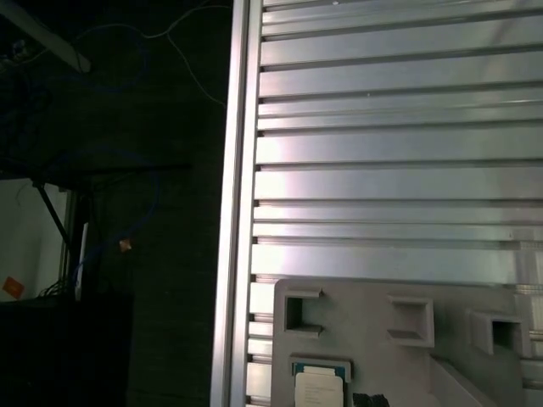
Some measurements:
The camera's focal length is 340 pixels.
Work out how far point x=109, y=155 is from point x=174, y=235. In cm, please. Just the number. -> 39
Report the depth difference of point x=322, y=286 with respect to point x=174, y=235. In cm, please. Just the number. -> -80
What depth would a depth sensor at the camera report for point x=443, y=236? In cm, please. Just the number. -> 32
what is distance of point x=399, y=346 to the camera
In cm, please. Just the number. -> 31
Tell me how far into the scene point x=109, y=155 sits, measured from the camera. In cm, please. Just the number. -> 121
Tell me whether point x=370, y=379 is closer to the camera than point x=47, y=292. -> Yes
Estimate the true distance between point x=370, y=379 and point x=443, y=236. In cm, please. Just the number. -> 15
